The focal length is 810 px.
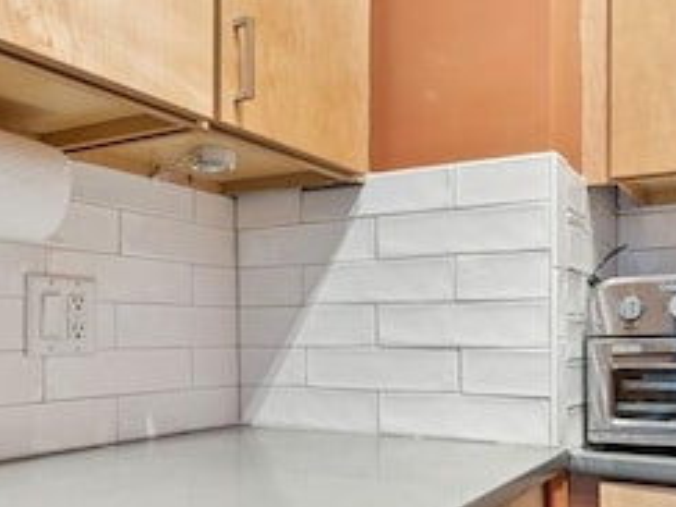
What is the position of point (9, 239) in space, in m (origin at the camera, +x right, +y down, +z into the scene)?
(-0.44, -0.02, 1.10)

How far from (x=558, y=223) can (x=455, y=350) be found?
284mm

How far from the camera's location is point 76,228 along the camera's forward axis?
1.31 meters

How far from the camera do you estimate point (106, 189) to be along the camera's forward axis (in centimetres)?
136

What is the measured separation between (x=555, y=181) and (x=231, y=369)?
734 millimetres

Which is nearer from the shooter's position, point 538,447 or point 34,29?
point 34,29

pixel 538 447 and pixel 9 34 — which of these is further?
pixel 538 447

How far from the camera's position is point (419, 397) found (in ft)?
4.78

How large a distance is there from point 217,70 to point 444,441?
73cm

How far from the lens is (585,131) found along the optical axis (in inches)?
60.9

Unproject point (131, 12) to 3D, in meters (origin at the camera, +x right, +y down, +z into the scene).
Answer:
(-0.24, -0.28, 0.97)

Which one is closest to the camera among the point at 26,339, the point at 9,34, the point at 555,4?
the point at 9,34

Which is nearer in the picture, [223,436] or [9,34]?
[9,34]

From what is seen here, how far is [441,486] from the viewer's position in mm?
999

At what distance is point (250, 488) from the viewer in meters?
0.96

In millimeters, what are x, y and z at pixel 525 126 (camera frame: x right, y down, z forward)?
(327, -219, 1423)

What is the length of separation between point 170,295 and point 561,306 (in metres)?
0.70

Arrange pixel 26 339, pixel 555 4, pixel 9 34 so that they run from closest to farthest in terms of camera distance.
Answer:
pixel 9 34 < pixel 26 339 < pixel 555 4

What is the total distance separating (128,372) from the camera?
4.54 feet

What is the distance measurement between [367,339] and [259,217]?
0.35 m

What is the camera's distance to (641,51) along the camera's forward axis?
1.50 m

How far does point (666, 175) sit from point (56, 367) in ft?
3.65

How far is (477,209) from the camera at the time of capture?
1.43 m
